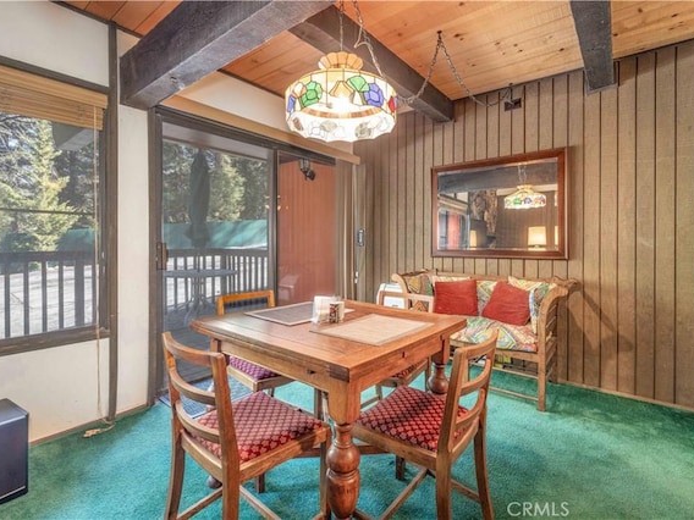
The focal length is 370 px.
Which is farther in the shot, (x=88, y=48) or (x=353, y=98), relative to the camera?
(x=88, y=48)

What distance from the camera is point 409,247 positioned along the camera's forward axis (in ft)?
13.1

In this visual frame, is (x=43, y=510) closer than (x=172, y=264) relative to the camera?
Yes

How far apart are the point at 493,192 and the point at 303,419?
2770 mm

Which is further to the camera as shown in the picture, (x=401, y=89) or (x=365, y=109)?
(x=401, y=89)

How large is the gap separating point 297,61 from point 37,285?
2335mm

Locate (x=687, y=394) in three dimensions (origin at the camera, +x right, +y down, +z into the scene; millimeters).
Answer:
(2408, 957, 2642)

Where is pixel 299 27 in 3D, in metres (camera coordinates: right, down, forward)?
(-0.26, -1.28, 2.01)

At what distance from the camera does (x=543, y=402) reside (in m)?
2.56

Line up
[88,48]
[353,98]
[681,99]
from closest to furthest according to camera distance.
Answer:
[353,98], [88,48], [681,99]

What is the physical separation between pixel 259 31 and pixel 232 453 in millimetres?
1760

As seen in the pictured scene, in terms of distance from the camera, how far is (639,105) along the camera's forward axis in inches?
108

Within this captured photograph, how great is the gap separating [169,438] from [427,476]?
148 cm

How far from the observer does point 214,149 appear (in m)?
3.02

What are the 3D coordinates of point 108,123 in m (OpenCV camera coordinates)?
(-1.53, -0.87, 2.31)

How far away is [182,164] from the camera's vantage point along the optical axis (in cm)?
283

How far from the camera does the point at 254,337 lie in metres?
1.53

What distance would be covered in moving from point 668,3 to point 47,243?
3.91m

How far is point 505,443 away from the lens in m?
2.14

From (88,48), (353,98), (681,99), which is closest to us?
(353,98)

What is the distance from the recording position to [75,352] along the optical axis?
2208 millimetres

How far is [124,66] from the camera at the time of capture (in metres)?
2.32

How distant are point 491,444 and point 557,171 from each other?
223 centimetres
